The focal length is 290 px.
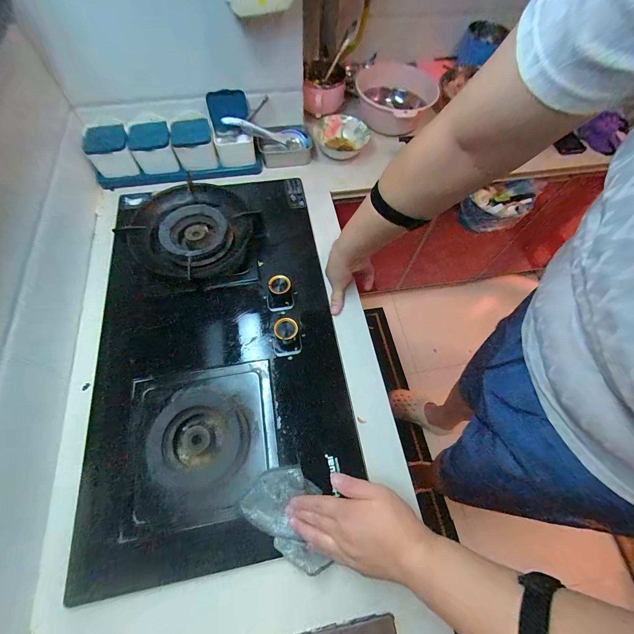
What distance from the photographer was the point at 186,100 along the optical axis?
2.511ft

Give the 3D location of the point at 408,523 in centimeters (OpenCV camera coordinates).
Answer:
(10.7, 24.3, 34.6)

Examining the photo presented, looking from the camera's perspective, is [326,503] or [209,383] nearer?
[326,503]

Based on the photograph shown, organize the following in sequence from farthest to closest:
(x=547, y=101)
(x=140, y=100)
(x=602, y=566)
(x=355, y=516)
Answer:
(x=602, y=566) → (x=140, y=100) → (x=355, y=516) → (x=547, y=101)

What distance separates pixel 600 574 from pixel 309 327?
1633mm

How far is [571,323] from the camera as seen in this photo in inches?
13.91

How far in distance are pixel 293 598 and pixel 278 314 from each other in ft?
1.465

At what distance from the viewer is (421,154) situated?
1.183 ft

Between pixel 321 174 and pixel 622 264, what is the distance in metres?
0.746

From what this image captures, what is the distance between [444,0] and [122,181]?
1.133m

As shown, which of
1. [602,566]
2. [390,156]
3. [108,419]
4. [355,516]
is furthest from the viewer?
[602,566]

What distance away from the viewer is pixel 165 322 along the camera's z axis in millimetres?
563

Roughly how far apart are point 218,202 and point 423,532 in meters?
0.707

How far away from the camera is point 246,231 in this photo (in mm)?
646

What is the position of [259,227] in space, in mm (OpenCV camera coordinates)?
(-129, -200, 658)

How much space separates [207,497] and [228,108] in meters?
0.861

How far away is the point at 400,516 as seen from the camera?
1.153ft

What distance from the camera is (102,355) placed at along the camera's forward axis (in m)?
0.540

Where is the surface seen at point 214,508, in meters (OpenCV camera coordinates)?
(-0.153, 0.286, 0.438)

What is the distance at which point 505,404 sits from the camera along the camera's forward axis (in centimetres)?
54.3

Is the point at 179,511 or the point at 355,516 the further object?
the point at 179,511

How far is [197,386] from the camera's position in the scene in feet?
1.677

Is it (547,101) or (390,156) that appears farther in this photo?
(390,156)
